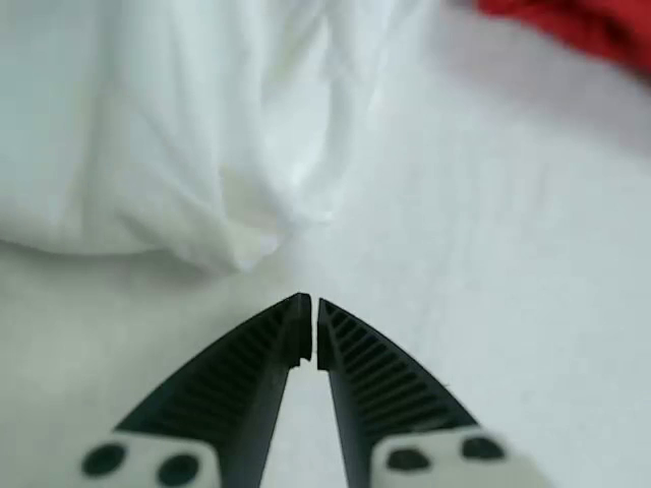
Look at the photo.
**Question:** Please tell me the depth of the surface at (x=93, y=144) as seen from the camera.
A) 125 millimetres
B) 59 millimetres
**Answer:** A

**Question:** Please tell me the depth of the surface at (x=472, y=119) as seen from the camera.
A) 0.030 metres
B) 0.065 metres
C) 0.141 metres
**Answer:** C

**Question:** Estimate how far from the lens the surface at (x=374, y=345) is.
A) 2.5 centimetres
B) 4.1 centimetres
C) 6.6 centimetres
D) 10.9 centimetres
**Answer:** D

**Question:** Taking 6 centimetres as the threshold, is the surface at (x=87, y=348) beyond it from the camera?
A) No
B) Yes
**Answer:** B

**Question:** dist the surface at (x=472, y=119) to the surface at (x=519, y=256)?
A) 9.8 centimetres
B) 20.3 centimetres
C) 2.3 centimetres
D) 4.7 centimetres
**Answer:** D

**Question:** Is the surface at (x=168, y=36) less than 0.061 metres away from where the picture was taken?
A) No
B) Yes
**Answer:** A

